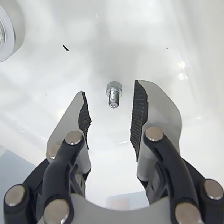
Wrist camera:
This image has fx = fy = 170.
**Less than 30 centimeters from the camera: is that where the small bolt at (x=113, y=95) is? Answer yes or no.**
Yes.

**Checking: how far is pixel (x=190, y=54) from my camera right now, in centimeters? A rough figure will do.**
11 centimeters.

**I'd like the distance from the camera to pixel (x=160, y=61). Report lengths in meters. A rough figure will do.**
0.12 meters.

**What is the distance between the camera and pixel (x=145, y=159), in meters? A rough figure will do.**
0.08 meters.

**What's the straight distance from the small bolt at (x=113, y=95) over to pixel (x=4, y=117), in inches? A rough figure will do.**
5 inches.

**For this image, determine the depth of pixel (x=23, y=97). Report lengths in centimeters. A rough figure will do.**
16 centimeters.

